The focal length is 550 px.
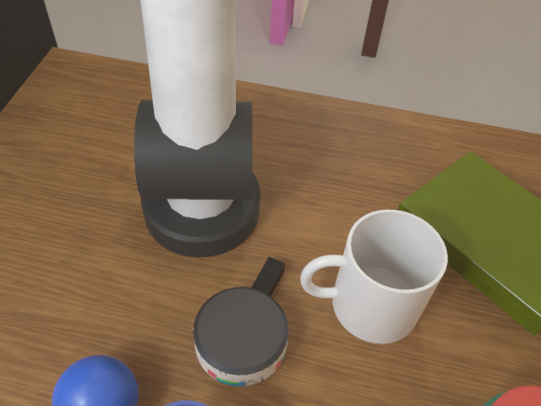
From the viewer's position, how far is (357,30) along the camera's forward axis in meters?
2.118

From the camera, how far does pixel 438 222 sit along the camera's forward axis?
57.8cm

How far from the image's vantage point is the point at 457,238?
566 mm

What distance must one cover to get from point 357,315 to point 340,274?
0.039 m

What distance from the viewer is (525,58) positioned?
6.743ft

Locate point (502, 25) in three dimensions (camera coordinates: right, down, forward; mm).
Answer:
(921, -703, 2187)

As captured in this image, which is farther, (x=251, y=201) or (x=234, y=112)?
(x=251, y=201)

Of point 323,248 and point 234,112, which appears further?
point 323,248

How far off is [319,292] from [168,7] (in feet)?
0.928

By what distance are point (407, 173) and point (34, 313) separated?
17.14 inches

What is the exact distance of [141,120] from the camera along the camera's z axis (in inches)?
19.37

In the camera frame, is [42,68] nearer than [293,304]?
No

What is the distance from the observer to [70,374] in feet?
1.402

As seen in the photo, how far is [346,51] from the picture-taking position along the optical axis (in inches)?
80.06

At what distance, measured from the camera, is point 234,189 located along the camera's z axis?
50.9 cm

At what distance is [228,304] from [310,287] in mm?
77

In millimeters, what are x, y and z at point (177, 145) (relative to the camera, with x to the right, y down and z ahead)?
(-82, -51, 488)
